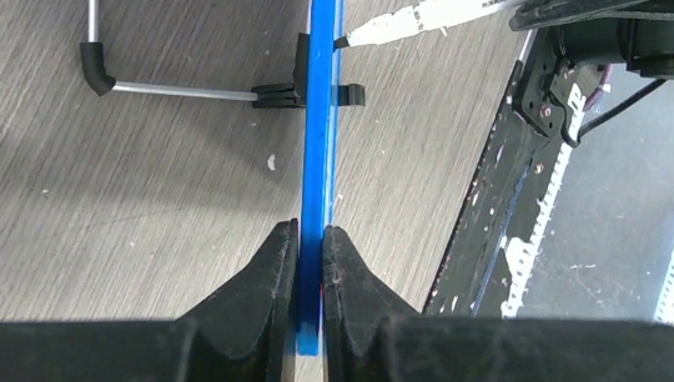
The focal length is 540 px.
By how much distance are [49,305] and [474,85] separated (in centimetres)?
35.5

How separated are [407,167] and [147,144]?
8.05 inches

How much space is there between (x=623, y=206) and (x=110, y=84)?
0.61 meters

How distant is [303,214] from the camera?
0.13 meters

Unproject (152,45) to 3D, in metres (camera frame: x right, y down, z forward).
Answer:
(-0.099, -0.078, 0.282)

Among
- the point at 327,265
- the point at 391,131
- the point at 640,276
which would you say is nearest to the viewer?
the point at 327,265

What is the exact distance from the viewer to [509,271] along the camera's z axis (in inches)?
20.59

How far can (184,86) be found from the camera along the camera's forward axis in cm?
29.6

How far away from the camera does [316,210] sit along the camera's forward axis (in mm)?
130

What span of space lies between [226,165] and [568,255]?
1.386 feet

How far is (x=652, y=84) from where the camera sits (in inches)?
25.35

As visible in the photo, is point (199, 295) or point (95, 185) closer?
point (95, 185)

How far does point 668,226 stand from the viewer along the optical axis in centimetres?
75.2

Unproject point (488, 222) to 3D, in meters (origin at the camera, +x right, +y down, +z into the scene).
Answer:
(0.136, 0.028, 0.491)

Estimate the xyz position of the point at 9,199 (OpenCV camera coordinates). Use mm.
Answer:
(-156, 4, 249)

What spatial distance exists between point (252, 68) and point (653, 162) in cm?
59.0

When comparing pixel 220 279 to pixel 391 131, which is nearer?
pixel 220 279

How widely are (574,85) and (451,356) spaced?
1.880ft

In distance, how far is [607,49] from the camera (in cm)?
48.0

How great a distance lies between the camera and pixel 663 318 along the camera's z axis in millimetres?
775

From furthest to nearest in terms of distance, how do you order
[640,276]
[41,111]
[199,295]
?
[640,276] > [199,295] > [41,111]

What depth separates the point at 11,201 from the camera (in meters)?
0.25

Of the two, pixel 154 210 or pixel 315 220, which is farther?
pixel 154 210
